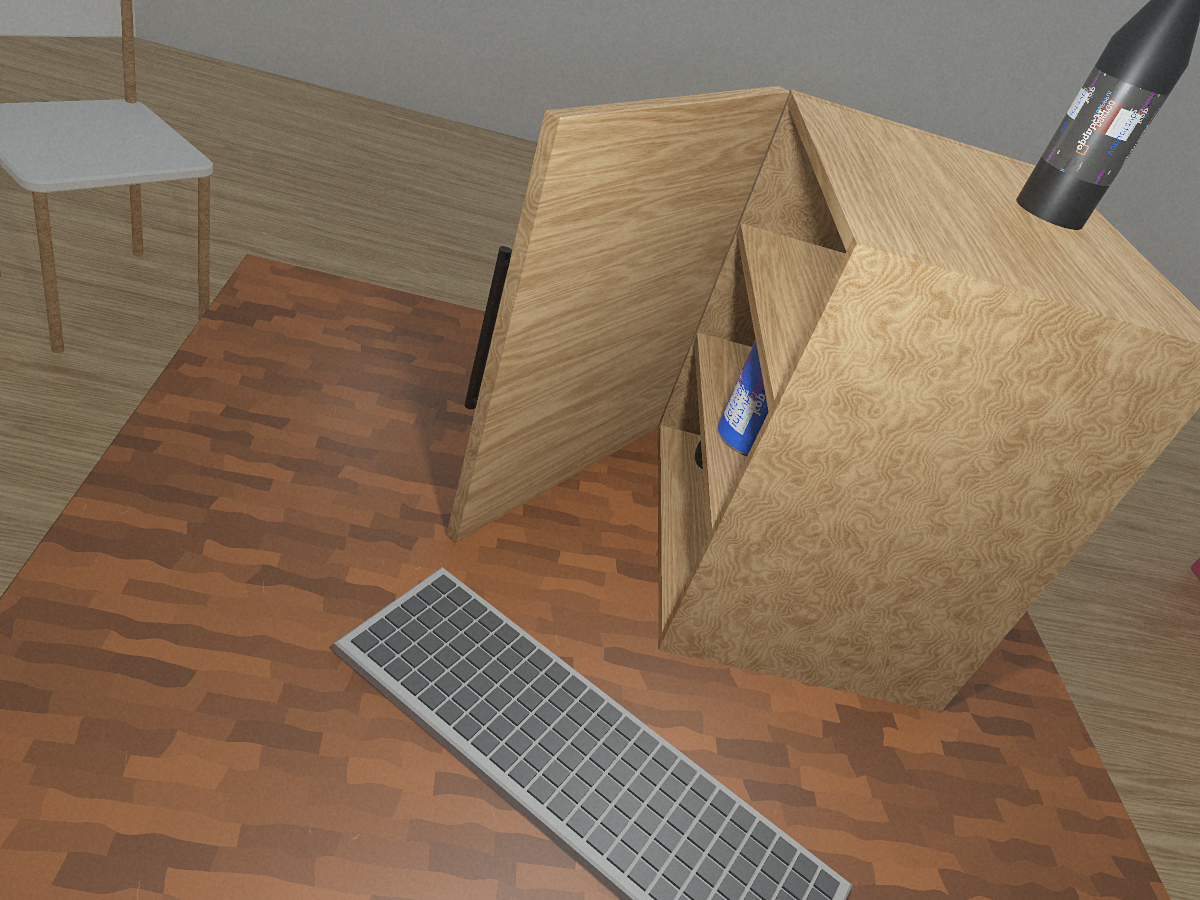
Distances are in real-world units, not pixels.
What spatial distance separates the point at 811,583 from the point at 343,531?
43.5 centimetres

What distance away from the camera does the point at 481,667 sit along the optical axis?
29.30 inches

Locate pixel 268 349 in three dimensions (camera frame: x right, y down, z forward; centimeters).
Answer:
(-38.4, -11.6, 102.5)

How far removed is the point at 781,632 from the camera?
31.90 inches

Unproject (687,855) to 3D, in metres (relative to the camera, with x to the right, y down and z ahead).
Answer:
(0.065, 0.303, 0.662)

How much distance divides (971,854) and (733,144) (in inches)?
26.15

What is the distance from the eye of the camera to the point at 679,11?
3939 mm

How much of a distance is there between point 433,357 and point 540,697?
51.3 centimetres

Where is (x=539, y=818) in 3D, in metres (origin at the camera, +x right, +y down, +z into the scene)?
(-0.045, 0.274, 0.658)

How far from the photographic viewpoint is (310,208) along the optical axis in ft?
10.354

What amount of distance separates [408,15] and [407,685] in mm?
3898

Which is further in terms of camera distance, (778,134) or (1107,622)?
(1107,622)

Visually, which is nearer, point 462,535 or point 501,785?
point 501,785

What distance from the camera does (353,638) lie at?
73.1 cm

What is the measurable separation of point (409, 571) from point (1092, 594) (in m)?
2.458

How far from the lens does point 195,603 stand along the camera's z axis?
2.413ft

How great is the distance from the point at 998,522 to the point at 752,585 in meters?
0.207

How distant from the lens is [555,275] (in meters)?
0.726

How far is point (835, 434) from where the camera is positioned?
2.209 feet

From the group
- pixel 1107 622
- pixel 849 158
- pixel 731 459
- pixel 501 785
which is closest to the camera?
pixel 501 785

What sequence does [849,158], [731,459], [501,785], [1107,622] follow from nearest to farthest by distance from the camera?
[501,785], [849,158], [731,459], [1107,622]

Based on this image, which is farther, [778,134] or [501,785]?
[778,134]

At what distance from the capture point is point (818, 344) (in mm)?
627
